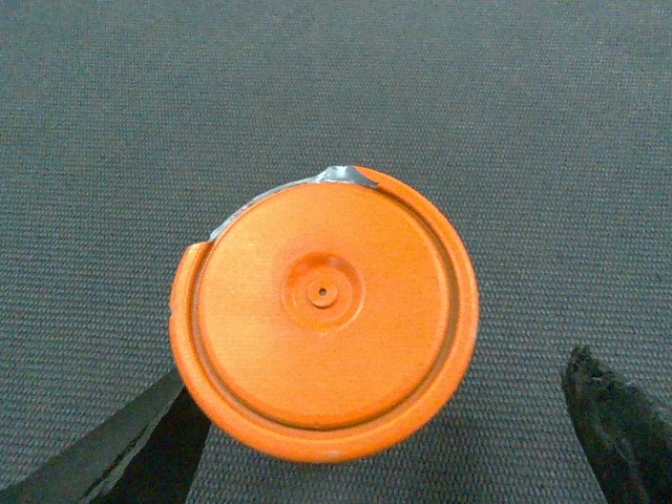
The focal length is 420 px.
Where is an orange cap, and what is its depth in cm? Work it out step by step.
Position in the image: (327, 342)
Edges: (204, 411), (453, 227)
Size in pixels = √((453 - 204)² + (411 - 227)²) = 310 px
Real size ≈ 5.1 cm
Distance from the camera = focal length × real size / size in pixels = 420 × 5.1 / 310 = 6.9 cm
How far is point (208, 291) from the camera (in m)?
0.071
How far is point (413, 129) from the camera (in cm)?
18.4
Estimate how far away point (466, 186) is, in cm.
17.0
